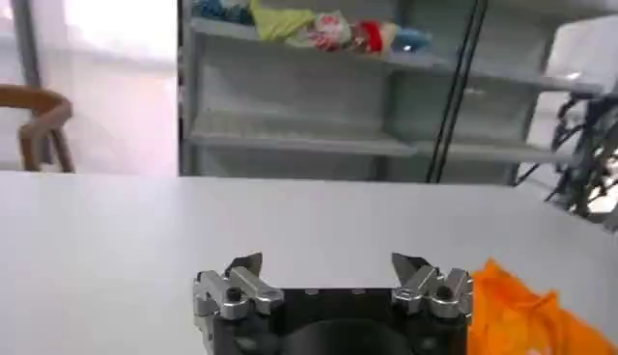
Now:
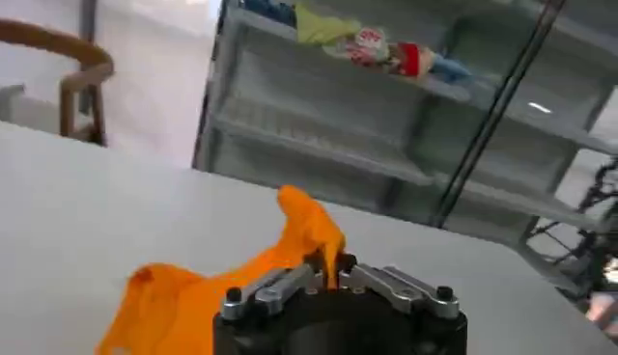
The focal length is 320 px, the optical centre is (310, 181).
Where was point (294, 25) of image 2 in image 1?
[252, 24]
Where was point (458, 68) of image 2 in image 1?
[417, 35]
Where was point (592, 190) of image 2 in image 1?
[558, 129]
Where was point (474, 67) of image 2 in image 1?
[431, 32]
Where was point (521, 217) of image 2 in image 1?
[503, 169]
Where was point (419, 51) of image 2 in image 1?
[379, 26]
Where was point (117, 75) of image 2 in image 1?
[76, 115]
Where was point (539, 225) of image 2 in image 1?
[519, 173]
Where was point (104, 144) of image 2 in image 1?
hidden
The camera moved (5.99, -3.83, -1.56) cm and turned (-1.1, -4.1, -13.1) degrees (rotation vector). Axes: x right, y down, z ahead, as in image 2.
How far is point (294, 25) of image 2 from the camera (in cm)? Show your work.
Match in image 1: (252, 24)
Lens distortion: small
With the camera's turn undone = (252, 24) rotated by (1.1, 4.1, 13.1) degrees = (312, 11)
Parallax in x = 312 - 294 = 18 px
Pixels from centre = 312 - 310 = 2 px
Depth = (focal length * move right - pixels from centre * move ahead) / parallax = (320 * 5.99 - 2 * (-1.56)) / 18 = (1916.8 - (-3.12)) / 18 = 1919.92 / 18 = 106.7 cm
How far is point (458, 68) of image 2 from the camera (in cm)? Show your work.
Match in image 1: (417, 35)
Lens distortion: small
With the camera's turn undone = (417, 35) rotated by (1.1, 4.1, 13.1) degrees = (477, 55)
Parallax in x = 477 - 458 = 19 px
Pixels from centre = 477 - 310 = 167 px
Depth = (focal length * move right - pixels from centre * move ahead) / parallax = (320 * 5.99 - 167 * (-1.56)) / 19 = (1916.8 - (-260.52)) / 19 = 2177.32 / 19 = 114.6 cm
